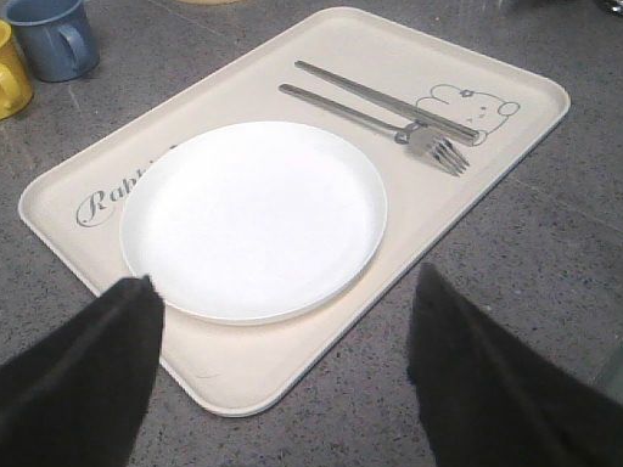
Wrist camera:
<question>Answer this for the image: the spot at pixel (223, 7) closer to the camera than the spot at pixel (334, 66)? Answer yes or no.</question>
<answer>no</answer>
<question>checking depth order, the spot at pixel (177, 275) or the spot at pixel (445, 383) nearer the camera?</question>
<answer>spot at pixel (445, 383)</answer>
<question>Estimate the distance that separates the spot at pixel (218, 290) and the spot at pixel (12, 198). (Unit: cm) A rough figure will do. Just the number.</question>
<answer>20</answer>
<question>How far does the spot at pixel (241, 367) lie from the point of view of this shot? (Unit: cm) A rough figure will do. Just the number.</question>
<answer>35</answer>
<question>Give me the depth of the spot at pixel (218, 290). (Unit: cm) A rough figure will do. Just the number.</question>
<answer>39</answer>
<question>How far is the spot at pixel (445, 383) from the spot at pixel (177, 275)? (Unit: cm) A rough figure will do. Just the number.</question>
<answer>31</answer>
